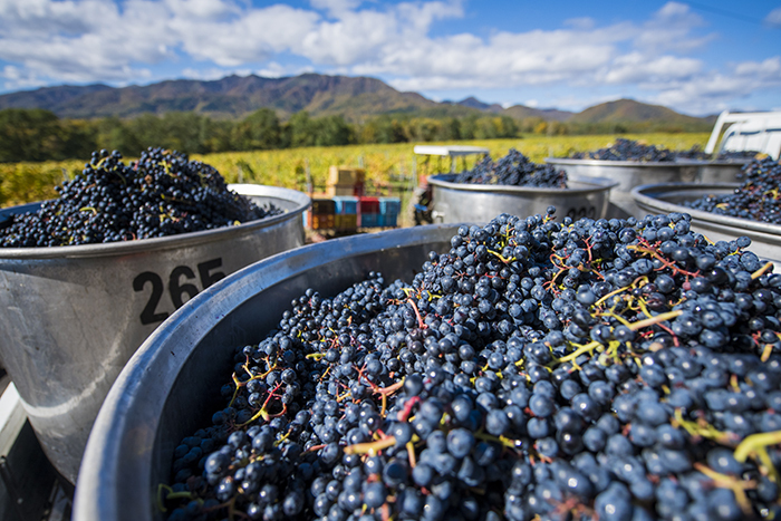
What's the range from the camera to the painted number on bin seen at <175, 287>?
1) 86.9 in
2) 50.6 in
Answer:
2) 50.6 in
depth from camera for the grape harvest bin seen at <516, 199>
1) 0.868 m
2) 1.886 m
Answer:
2) 1.886 m
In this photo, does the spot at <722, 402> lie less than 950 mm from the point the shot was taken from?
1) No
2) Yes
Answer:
2) Yes
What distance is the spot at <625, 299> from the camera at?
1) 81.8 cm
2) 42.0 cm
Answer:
1) 81.8 cm
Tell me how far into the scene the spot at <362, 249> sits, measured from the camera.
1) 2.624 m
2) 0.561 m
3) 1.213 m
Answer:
3) 1.213 m
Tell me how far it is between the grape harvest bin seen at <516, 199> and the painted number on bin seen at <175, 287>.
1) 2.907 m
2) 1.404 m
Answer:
2) 1.404 m
